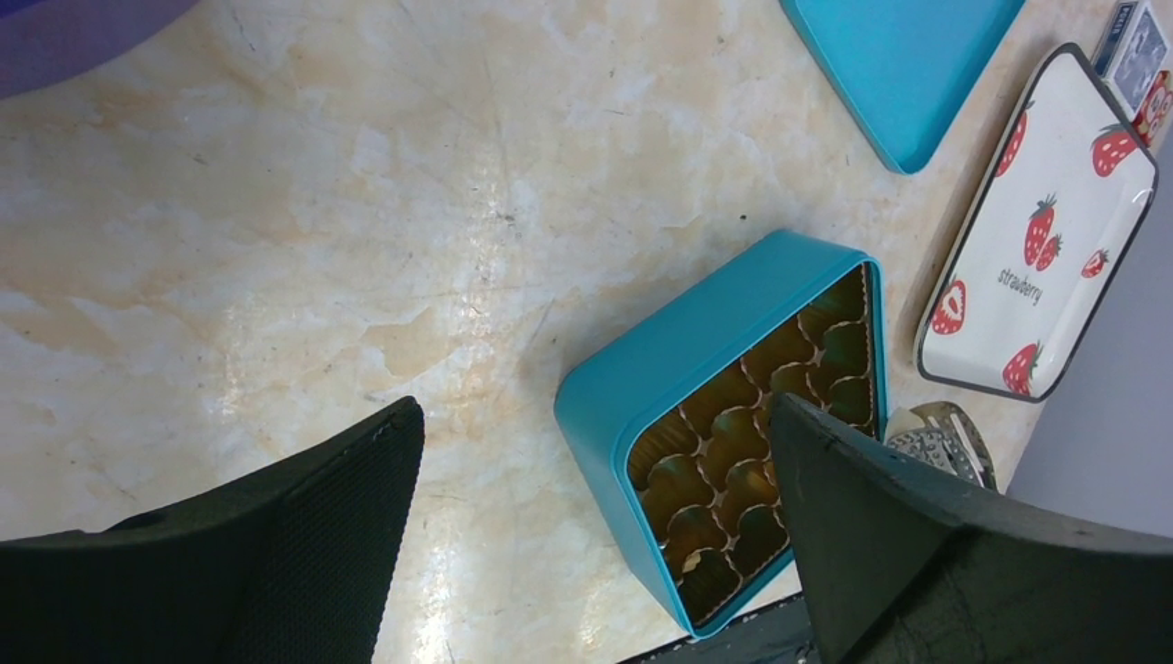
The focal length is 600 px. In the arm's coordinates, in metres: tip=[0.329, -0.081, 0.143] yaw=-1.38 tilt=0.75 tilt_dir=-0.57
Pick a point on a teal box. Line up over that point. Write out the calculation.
Teal box: pixel (771, 331)
Where the gripper would land: (431, 290)
Error right in the image ≈ 0.147 m
Error up in the image ≈ -0.029 m
Image right, in the arm's axes = (cos(yaw), sin(yaw)) = (cos(-1.38), sin(-1.38)) = (0.190, -0.982)
Image up, in the arm's axes = (-sin(yaw), cos(yaw)) = (0.982, 0.190)
Move = error right × image right + error up × image up = 0.147 × (0.190, -0.982) + (-0.029) × (0.982, 0.190) = (-0.001, -0.150) m
Goal = tip + move = (0.329, -0.081) + (-0.001, -0.150) = (0.328, -0.231) m
Length of the move = √((-0.001)² + (-0.150)²) = 0.150 m
Lined up before the move (within 0.02 m)? 0.150 ≥ 0.02, so no
